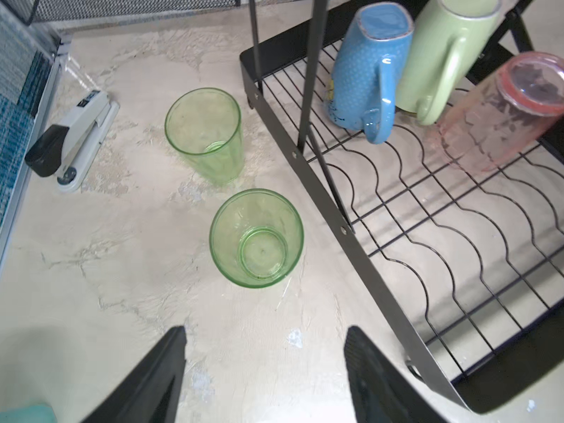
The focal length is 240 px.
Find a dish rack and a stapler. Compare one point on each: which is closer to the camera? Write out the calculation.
Dish rack: at (483, 260), depth ≈ 25.8 cm
Stapler: at (62, 153), depth ≈ 32.1 cm
Comparison: 25.8 < 32.1
Answer: dish rack
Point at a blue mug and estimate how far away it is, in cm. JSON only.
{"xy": [377, 41], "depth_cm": 22.1}
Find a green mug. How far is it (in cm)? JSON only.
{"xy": [454, 24], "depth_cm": 23.1}
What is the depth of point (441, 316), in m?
0.247
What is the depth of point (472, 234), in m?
0.266
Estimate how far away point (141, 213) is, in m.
0.327
